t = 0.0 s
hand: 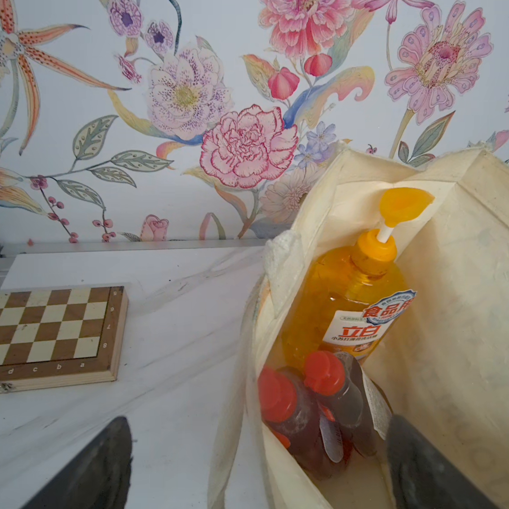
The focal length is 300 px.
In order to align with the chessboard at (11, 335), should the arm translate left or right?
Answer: left
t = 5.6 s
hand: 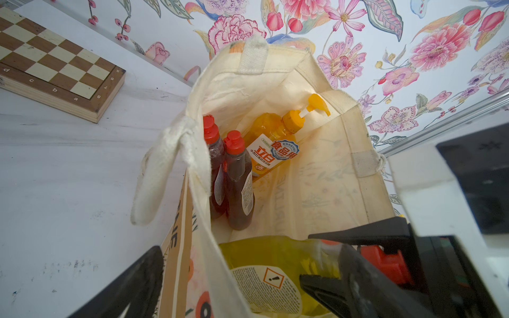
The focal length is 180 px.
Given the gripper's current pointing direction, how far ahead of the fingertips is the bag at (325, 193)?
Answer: 17 cm
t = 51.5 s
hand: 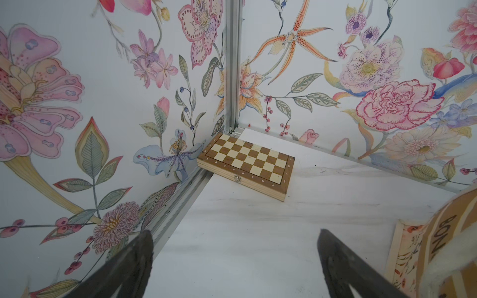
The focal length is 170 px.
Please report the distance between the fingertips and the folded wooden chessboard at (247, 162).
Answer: 34 cm
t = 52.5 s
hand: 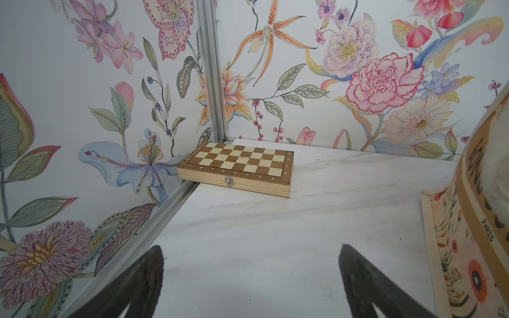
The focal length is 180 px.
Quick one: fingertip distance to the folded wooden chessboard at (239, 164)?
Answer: 29 cm
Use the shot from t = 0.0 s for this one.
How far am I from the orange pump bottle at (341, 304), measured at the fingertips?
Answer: 19 cm
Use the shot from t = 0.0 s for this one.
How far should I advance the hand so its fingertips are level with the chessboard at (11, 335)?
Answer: 23 cm
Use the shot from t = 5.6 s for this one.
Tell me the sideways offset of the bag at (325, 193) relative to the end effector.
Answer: right 12 cm
